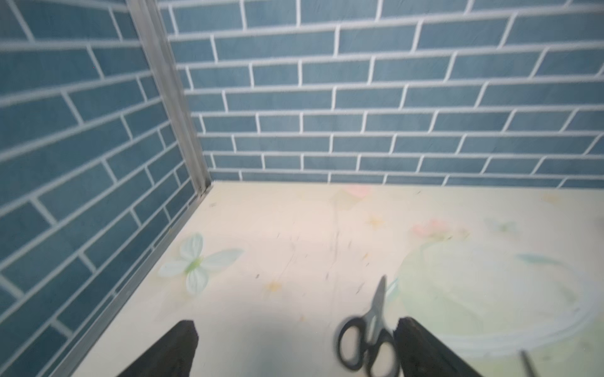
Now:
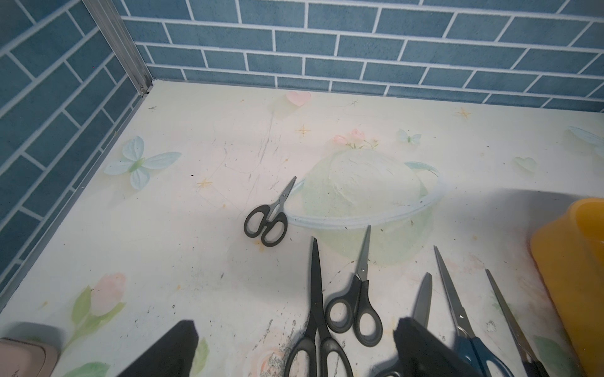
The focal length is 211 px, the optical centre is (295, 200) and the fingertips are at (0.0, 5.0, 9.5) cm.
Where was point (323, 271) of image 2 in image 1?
out of view
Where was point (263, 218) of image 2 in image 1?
[361, 338]
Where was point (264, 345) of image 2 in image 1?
out of view
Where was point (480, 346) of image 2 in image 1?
out of view
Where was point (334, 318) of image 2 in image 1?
out of view
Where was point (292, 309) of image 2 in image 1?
out of view
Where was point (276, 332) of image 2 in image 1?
out of view
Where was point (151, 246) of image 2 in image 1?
out of view
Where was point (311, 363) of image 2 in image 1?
out of view
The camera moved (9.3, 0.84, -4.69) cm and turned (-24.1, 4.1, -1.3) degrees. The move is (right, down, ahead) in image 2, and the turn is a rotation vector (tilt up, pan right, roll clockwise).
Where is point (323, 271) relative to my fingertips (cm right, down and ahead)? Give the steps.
In image 1: out of view, so can't triangulate
Estimated depth ≈ 26.7 cm
Right of the camera ≈ 3.6 cm
Down from the camera ≈ 8.5 cm
Offset = (right, down, depth) − fingertips = (3.6, 8.5, 26.7) − (0.0, 5.0, 9.5) = (3.6, 3.5, 17.2) cm
If I closed now, would that point be between the fingertips? no
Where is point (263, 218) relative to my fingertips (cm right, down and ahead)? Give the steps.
In image 1: (361, 338)
Lens distortion: small
Without the rotation = (361, 338) rotated by (24.1, -4.1, 1.3) degrees = (334, 233)
Parallax in x = 334 − 263 = 71 px
Pixels from centre = 334 − 295 = 39 px
Depth = (focal length × move right − pixels from centre × move ahead) ÷ parallax = (211 × 9.3 − 39 × (-4.69)) ÷ 71 = (1962.3 − (-182.91)) ÷ 71 = 2145.21 ÷ 71 = 30.2 cm
Right of the camera ≈ -4.5 cm
Down from the camera ≈ 2.4 cm
Offset = (right, down, depth) − fingertips = (-4.5, 2.4, 30.2) − (0.0, 5.0, 9.5) = (-4.5, -2.6, 20.7) cm
If I closed now, would that point be between the fingertips? no
